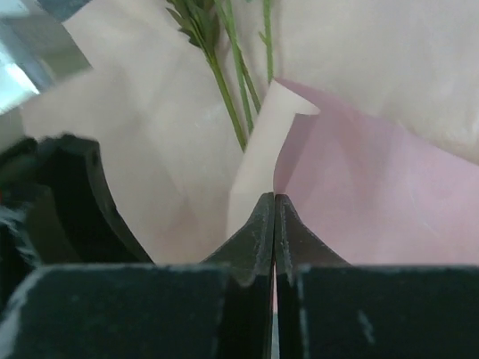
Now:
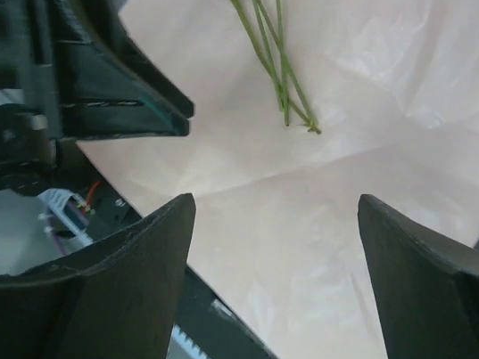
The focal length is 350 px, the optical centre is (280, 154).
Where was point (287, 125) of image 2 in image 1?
hidden
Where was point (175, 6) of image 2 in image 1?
[134, 55]
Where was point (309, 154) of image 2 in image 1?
hidden
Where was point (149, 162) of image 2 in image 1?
hidden
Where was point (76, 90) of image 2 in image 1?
moved
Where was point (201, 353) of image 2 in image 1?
out of view
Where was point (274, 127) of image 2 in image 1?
hidden
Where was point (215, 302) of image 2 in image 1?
out of view
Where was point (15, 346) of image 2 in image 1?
on the gripper
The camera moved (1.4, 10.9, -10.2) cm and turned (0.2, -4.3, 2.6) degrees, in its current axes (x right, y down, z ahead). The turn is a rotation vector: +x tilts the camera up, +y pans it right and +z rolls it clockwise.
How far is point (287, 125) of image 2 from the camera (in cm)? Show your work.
Same point in image 1: hidden, so can't triangulate
Depth by eye: about 38.5 cm
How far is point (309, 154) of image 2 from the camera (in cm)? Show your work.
Same point in image 1: hidden, so can't triangulate
Depth by eye: about 37.1 cm
